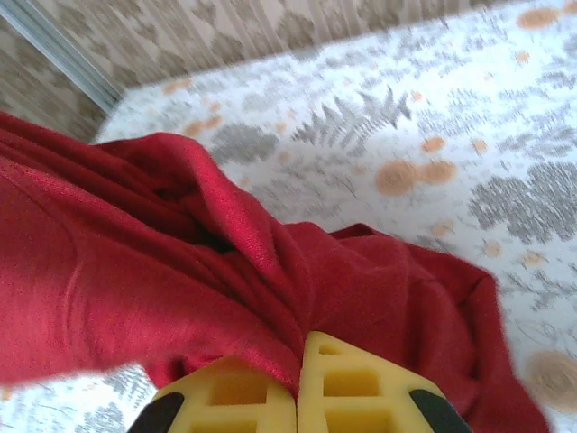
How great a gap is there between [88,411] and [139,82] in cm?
66.2

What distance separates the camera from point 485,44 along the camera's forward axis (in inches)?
16.71

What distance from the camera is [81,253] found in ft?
0.221

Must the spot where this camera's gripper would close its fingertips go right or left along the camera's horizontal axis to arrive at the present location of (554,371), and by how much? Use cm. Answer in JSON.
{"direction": "right", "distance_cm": 18.2}

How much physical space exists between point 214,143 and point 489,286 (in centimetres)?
42.2

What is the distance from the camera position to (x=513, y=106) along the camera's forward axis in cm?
36.4

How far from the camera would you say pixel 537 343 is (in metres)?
0.253

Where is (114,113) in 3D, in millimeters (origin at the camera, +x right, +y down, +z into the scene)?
(-383, -223, 755)

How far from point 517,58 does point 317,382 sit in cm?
46.4

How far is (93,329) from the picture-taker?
6.3 cm

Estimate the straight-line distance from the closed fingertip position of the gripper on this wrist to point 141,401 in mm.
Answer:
347

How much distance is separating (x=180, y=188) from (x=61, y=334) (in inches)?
2.33

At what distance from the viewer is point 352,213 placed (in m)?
0.377

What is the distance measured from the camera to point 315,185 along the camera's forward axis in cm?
41.8

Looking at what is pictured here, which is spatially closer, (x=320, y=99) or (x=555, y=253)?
(x=555, y=253)

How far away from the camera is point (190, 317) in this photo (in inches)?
2.66

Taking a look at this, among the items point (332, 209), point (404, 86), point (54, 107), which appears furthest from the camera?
point (54, 107)

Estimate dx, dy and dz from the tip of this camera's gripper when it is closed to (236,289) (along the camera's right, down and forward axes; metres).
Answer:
(-0.014, -0.018, -0.010)

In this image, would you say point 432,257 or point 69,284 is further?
point 432,257

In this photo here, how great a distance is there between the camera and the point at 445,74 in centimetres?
42.5

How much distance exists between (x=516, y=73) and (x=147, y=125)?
59.2 centimetres

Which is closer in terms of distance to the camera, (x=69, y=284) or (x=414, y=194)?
(x=69, y=284)

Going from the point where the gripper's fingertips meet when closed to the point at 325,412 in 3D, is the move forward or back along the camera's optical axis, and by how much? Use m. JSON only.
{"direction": "back", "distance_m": 0.036}

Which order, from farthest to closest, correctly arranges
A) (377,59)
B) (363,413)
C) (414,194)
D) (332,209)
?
(377,59), (332,209), (414,194), (363,413)

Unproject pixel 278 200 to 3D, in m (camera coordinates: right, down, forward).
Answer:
(-0.016, -0.019, 0.429)

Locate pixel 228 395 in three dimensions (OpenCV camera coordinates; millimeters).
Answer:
(-12, 36, 70)

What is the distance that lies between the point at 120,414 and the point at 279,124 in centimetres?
40.0
